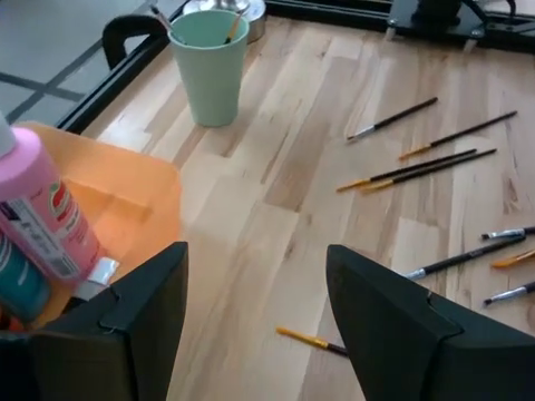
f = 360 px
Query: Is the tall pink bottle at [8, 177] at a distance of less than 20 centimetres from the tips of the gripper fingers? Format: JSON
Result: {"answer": true}
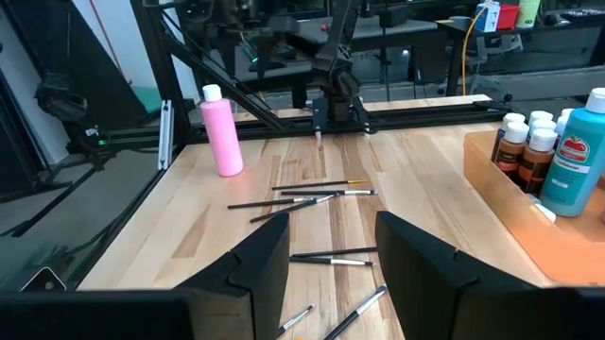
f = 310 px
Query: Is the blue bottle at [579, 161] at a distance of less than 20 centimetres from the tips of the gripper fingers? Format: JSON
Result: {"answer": false}
